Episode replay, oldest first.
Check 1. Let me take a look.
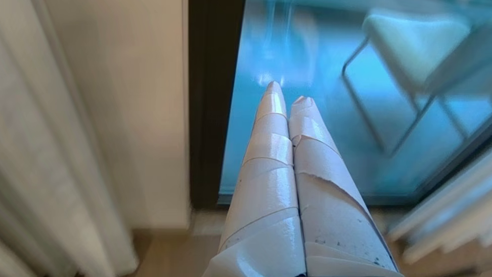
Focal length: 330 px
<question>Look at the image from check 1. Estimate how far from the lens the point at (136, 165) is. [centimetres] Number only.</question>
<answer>89.0</answer>
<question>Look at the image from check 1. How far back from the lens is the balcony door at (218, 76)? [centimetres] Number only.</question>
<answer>75.8</answer>
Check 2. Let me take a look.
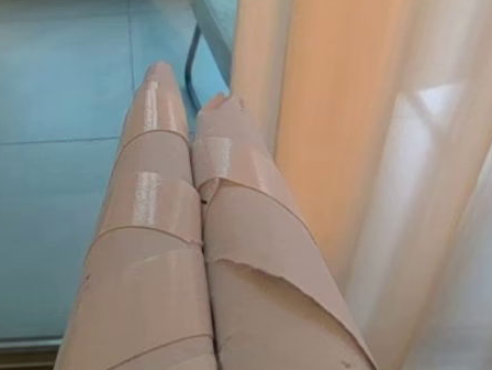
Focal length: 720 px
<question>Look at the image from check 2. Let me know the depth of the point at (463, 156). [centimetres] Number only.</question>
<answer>75.7</answer>
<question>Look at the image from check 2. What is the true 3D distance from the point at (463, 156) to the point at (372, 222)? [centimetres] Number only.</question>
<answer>15.4</answer>
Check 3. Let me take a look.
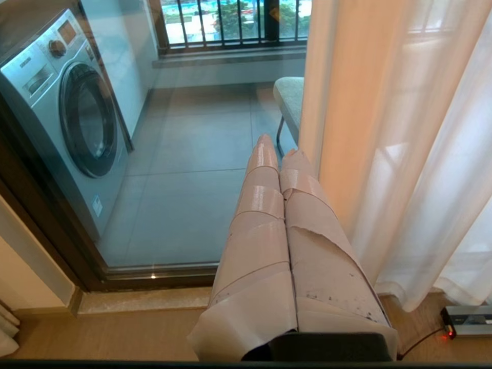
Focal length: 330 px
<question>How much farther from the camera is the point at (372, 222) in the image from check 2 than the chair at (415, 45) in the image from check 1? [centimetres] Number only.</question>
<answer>12.7</answer>
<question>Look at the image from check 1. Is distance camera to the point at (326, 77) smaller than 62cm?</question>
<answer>No.</answer>
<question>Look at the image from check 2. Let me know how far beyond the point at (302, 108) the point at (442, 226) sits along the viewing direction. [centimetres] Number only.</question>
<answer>18.9</answer>
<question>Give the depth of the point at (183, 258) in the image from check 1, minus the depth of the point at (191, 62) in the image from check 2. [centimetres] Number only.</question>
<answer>35.5</answer>
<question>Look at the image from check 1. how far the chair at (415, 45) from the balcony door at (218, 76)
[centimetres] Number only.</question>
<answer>46.7</answer>
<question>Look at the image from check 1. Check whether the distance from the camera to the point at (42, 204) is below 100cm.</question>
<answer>Yes.</answer>
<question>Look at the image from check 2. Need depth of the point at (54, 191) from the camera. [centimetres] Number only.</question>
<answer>98.8</answer>
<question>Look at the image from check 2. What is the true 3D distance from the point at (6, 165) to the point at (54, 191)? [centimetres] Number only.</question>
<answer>8.1</answer>
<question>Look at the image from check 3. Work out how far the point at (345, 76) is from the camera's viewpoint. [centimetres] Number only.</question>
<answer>51.6</answer>
